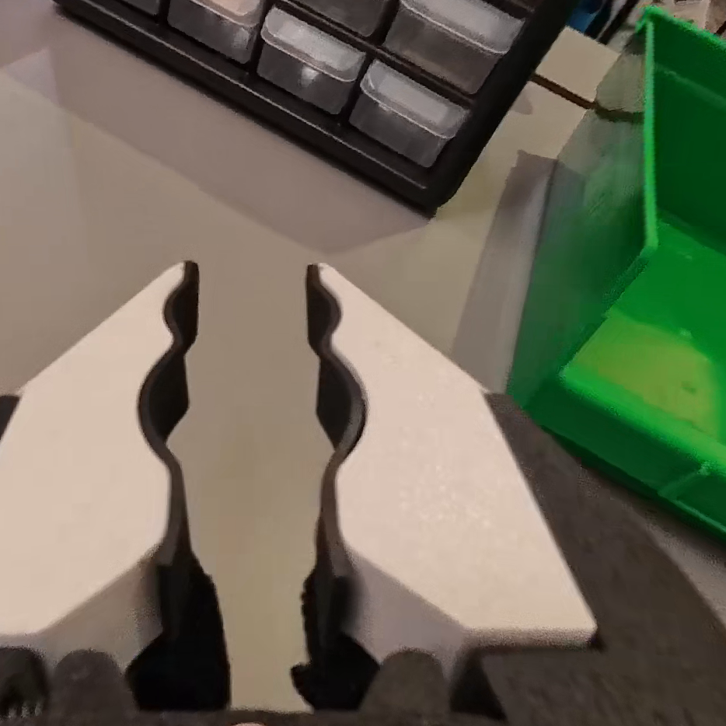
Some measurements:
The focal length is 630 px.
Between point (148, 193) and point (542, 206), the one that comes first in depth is point (148, 193).
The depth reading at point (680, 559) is 287 mm.
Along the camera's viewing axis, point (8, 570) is 64 mm out.
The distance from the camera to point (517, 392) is 280 mm.
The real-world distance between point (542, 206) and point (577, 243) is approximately 132 mm.
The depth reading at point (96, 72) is 317 mm.
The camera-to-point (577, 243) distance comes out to 299 mm.
